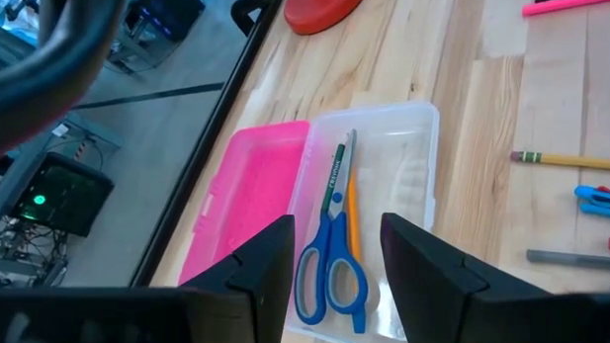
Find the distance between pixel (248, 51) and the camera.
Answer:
It's roughly 56.1 centimeters from the lens.
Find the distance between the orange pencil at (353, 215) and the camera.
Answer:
It's roughly 30.3 centimeters from the lens.
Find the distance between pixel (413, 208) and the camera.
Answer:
It's roughly 28.7 centimeters from the lens.
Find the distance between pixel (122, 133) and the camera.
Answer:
It's roughly 289.1 centimeters from the lens.
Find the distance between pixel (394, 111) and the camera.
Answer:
It's roughly 30.9 centimeters from the lens.
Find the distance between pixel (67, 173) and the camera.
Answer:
It's roughly 227.8 centimeters from the lens.
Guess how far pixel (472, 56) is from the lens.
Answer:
Depth: 32.9 centimeters.
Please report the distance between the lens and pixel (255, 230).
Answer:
Somewhere near 37.4 centimeters.
